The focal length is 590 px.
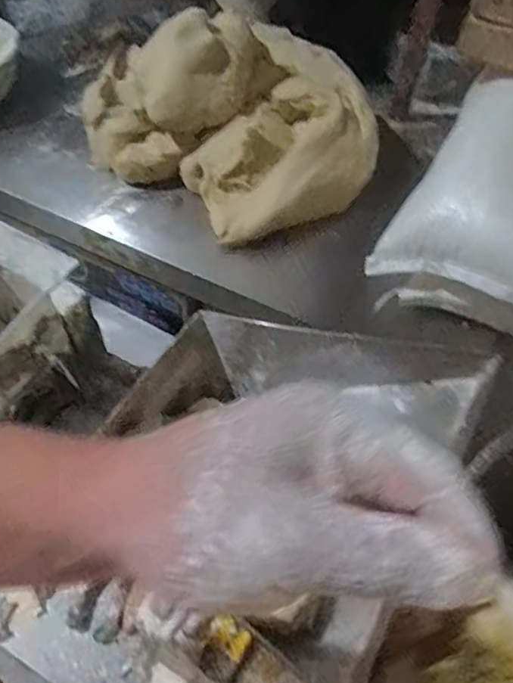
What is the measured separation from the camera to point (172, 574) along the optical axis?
0.512 ft

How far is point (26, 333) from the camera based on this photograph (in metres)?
0.456

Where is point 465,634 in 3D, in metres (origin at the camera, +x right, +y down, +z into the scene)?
(0.062, 0.086, 0.172)

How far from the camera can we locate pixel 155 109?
0.771 meters

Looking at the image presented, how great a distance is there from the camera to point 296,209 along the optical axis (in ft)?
2.517

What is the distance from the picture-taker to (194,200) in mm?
827

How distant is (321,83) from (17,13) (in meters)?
0.620

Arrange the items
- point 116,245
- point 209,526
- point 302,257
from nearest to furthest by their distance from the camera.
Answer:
1. point 209,526
2. point 116,245
3. point 302,257

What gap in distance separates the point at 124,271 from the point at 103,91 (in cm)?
23.9

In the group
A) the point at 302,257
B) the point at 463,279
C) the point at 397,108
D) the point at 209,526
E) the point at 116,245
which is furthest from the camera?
the point at 397,108

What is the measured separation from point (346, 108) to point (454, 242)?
0.892 ft

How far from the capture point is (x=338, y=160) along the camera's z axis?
0.770 m

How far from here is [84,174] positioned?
0.887m

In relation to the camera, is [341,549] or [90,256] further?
[90,256]

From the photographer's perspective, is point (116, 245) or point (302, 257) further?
point (302, 257)

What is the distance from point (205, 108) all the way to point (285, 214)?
0.179 metres

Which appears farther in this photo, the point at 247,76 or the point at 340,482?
the point at 247,76

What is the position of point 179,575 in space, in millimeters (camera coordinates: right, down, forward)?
(-21, 63, 155)

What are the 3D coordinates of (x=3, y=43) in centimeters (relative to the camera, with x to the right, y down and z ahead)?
(-37.7, -44.3, 89.2)

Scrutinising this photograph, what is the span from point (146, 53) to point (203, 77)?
9.4cm

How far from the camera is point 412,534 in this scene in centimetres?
16.7

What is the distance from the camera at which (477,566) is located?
6.60 inches

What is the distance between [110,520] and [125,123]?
0.746m
